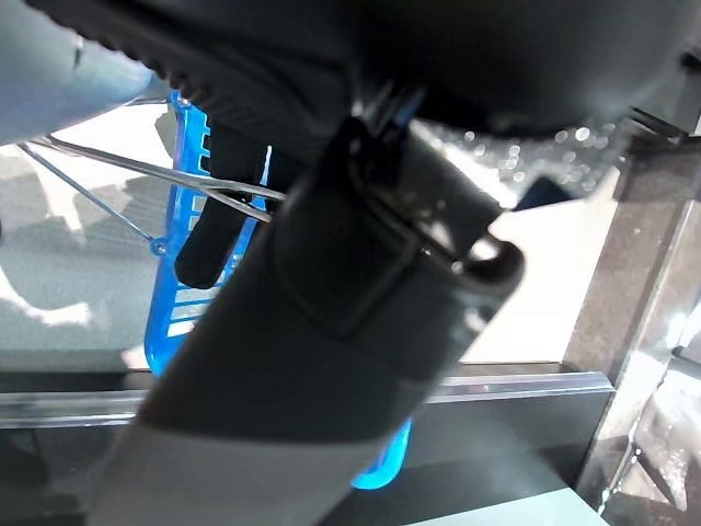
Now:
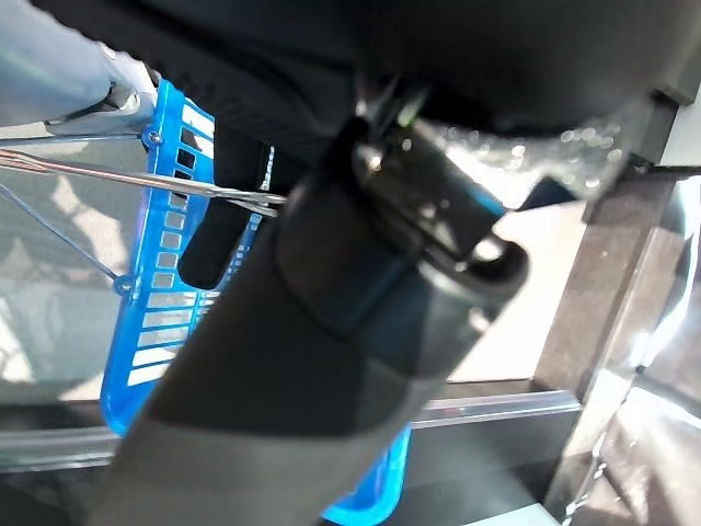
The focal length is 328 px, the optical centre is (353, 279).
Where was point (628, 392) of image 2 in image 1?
[664, 375]
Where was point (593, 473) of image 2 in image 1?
[628, 459]
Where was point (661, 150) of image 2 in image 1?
[695, 119]
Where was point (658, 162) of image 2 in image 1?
[693, 132]
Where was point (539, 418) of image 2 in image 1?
[568, 397]
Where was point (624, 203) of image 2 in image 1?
[658, 177]
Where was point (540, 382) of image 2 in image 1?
[570, 366]
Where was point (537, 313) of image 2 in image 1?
[566, 294]
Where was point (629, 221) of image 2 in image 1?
[663, 196]
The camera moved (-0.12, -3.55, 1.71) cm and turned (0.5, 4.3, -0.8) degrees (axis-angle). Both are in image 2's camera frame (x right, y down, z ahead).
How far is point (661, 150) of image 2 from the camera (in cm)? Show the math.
Match in image 1: (695, 119)
Lens distortion: too large to triangulate
Depth: about 62.6 cm
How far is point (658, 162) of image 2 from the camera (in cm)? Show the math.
Match in image 1: (693, 132)
Lens distortion: too large to triangulate
Depth: about 63.5 cm
